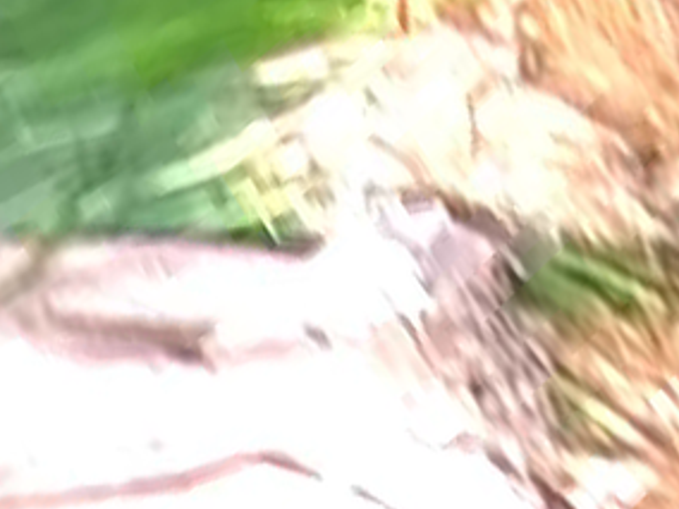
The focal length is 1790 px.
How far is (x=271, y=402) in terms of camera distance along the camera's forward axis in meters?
0.79

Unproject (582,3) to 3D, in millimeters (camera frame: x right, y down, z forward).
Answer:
(133, -138, 977)

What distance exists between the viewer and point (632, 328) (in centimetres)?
88.5

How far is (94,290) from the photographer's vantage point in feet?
2.86

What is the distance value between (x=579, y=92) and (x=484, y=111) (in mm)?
70

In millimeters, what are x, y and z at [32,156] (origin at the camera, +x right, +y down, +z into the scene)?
(-178, -57, 1049)

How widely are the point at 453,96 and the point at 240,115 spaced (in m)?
0.12

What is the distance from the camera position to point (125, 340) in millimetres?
827

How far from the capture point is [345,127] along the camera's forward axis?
3.119 feet

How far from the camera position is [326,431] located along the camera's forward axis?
30.81 inches

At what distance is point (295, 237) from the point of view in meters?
0.95

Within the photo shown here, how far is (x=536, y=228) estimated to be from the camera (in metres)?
0.92

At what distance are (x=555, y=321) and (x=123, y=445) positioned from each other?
0.23 metres

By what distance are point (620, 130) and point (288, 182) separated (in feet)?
0.61

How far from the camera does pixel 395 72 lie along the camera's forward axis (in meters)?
0.96

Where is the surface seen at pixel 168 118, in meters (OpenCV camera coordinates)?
(-0.093, -0.074, 0.979)

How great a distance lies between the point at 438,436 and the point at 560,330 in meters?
0.13

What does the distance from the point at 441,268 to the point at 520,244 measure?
0.304ft
